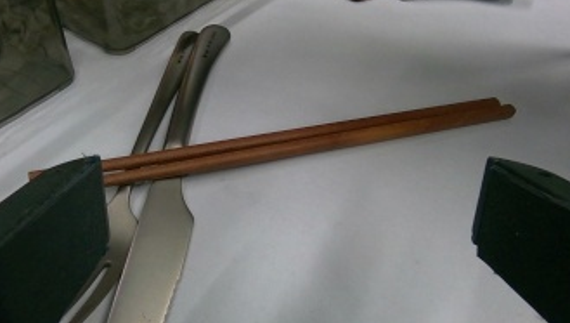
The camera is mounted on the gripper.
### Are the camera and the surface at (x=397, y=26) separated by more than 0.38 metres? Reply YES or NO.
NO

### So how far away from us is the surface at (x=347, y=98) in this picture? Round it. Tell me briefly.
Roughly 0.22 metres.

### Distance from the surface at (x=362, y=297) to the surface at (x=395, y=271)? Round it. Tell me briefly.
About 0.02 metres, straight-line.

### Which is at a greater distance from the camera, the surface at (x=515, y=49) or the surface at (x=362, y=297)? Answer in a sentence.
It's the surface at (x=515, y=49).

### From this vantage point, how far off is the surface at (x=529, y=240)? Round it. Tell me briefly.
Around 0.08 metres.

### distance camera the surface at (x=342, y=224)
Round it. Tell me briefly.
About 0.17 metres from the camera.

